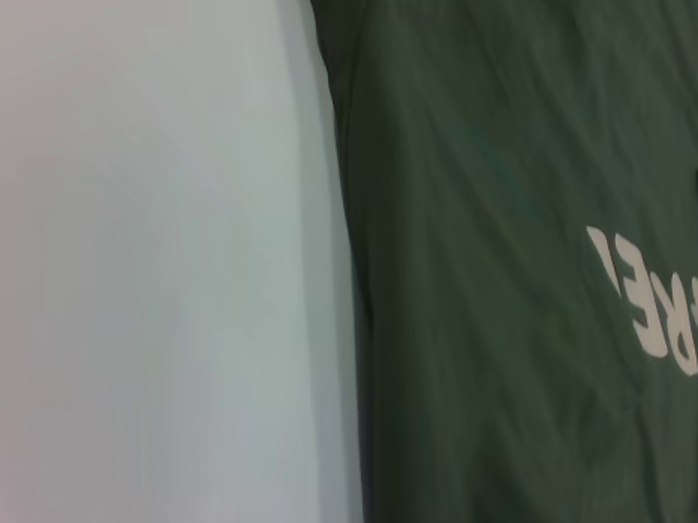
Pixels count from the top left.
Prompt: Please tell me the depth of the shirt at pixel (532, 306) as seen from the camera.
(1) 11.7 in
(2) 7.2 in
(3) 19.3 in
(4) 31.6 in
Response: (1) 11.7 in

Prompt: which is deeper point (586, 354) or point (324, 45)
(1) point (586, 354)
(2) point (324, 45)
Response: (1) point (586, 354)

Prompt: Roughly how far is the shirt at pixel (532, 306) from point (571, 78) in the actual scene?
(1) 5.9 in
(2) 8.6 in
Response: (1) 5.9 in

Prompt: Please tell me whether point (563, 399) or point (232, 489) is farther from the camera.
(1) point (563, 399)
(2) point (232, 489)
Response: (1) point (563, 399)

